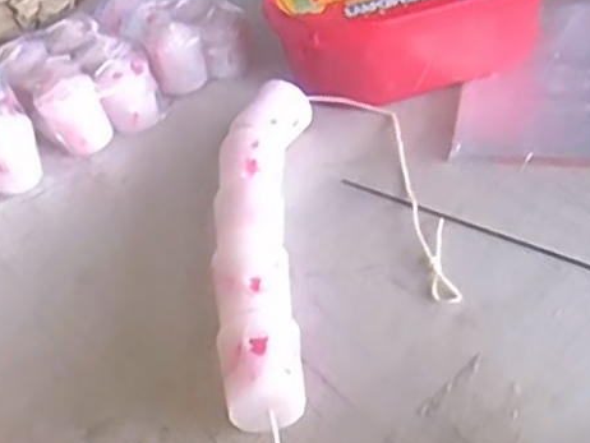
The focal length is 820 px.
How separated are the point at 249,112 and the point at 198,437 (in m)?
0.210

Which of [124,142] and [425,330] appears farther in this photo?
[124,142]

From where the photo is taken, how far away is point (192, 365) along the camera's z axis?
15.93 inches

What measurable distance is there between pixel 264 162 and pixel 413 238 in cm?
9.8

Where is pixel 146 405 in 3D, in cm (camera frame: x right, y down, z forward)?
(-7.1, 8.8, 39.6)

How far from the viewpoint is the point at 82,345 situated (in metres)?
0.434

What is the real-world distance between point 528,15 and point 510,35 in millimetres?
16

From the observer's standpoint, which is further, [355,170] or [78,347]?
[355,170]

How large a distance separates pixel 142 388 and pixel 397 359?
12.5 cm

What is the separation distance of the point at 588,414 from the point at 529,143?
0.185 m

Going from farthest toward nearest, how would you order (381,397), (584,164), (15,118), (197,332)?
(15,118) > (584,164) > (197,332) > (381,397)

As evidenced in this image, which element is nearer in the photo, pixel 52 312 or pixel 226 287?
pixel 226 287

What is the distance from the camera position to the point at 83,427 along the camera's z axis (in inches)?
15.61

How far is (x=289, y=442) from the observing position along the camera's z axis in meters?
0.360

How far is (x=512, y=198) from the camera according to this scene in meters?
0.452

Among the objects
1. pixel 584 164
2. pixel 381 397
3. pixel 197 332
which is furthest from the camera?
pixel 584 164

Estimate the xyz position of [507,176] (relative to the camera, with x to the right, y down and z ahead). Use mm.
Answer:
(122, -26, 465)

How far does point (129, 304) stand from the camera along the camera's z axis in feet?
1.475

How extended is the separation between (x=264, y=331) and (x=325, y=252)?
8.8 centimetres

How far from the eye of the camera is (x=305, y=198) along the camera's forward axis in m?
0.483

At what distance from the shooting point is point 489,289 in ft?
1.327

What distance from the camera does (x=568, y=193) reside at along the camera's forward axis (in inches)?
17.66

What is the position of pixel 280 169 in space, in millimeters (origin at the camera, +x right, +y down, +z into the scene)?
(-9, -31, 491)
